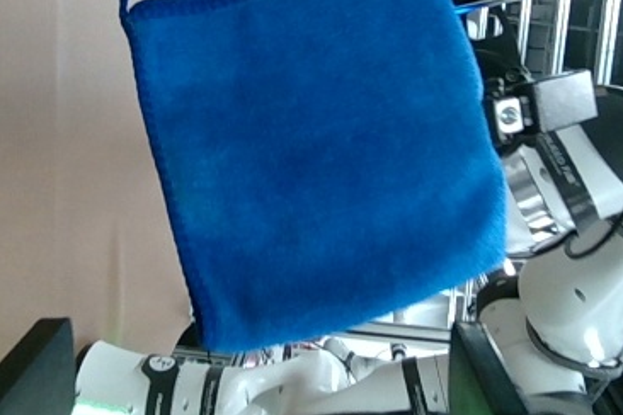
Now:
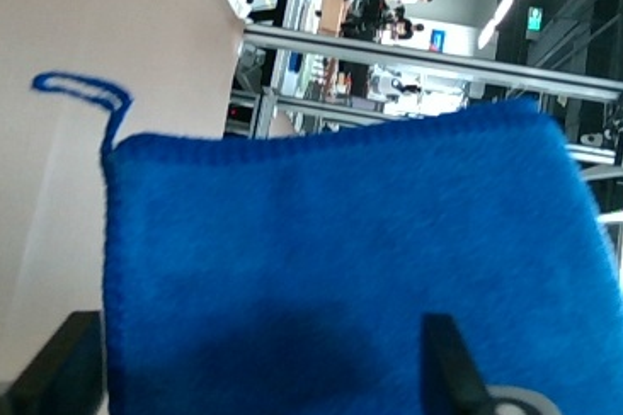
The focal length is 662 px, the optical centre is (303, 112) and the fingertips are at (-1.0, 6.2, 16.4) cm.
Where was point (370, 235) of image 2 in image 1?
[302, 46]
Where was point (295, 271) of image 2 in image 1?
[257, 74]
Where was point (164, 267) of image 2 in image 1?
[174, 83]
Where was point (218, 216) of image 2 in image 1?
[203, 47]
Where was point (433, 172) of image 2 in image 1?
out of view
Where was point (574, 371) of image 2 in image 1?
[436, 114]
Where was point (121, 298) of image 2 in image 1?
[151, 105]
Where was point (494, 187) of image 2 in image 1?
[382, 5]
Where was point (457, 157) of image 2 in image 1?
out of view
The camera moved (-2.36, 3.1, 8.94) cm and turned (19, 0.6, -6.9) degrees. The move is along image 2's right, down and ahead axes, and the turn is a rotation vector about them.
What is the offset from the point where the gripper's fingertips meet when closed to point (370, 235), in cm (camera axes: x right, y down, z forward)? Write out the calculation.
Match in image 1: (302, 46)
Lens distortion: small
With the camera's turn undone = (302, 46) rotated by (-19, -0.6, 6.9) degrees = (290, 268)
Shift in x = 290 − 370 = -80 px
Pixels from centre = 290 − 303 = -13 px
Depth = (focal length × move right − pixels from centre × move ahead) ÷ shift = (662 × (-2.36) − (-13) × 8.94) ÷ (-80) = (-1562.32 − (-116.22)) ÷ (-80) = -1446.1 ÷ (-80) = 18.1 cm
Right of the camera = (x − centre x) × depth ÷ focal length = (370 − 303) × 18.1 ÷ 662 = 1.8 cm
Down from the camera = (y − centre y) × depth ÷ focal length = (235 − 112) × 18.1 ÷ 662 = 3.4 cm
From the fingertips = (right, down, depth) − fingertips = (1.8, 3.4, 18.1) − (-1.0, 6.2, 16.4) = (2.8, -2.8, 1.7) cm
Between the fingers? no
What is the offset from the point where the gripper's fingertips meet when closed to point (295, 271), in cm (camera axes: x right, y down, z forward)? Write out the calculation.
Match in image 1: (257, 74)
Lens distortion: small
With the camera's turn undone = (257, 74) rotated by (-19, -0.6, 6.9) degrees = (240, 292)
Shift in x = 240 − 295 = -55 px
Pixels from centre = 240 − 303 = -63 px
Depth = (focal length × move right − pixels from centre × move ahead) ÷ shift = (662 × (-2.36) − (-63) × 8.94) ÷ (-55) = (-1562.32 − (-563.22)) ÷ (-55) = -999.1 ÷ (-55) = 18.2 cm
Right of the camera = (x − centre x) × depth ÷ focal length = (295 − 303) × 18.2 ÷ 662 = -0.2 cm
Down from the camera = (y − centre y) × depth ÷ focal length = (271 − 112) × 18.2 ÷ 662 = 4.4 cm
From the fingertips = (right, down, depth) − fingertips = (-0.2, 4.4, 18.2) − (-1.0, 6.2, 16.4) = (0.8, -1.8, 1.8) cm
Between the fingers? no
